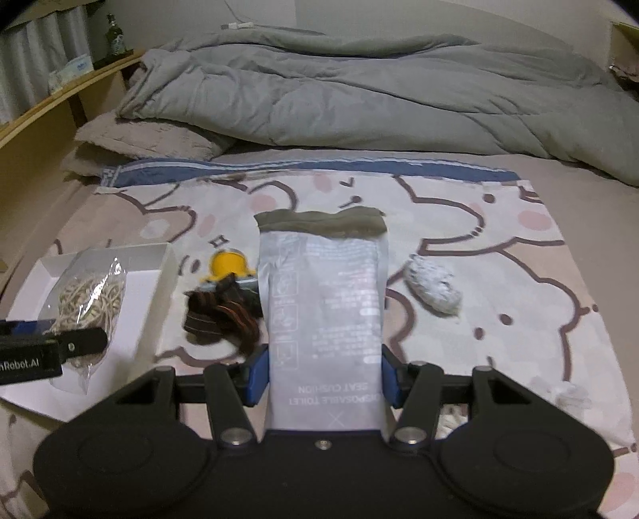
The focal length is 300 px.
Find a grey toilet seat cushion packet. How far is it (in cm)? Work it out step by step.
Pixel: (324, 304)
Edge pixels: (265, 322), (382, 318)
Span in pixels = sqrt((382 - 265)^2 + (322 - 318)^2) = 117 px
Real span ≈ 5.2 cm
Distance = focal length * real span / span in pixels = 300 * 5.2 / 117 = 13.3 cm
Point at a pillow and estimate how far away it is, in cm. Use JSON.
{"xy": [148, 136], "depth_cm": 55.1}
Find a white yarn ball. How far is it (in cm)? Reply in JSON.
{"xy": [431, 290], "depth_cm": 31.9}
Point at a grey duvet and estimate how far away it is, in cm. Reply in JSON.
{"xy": [380, 96], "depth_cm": 58.4}
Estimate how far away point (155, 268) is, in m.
0.405
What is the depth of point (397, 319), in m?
0.330
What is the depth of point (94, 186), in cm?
61.9
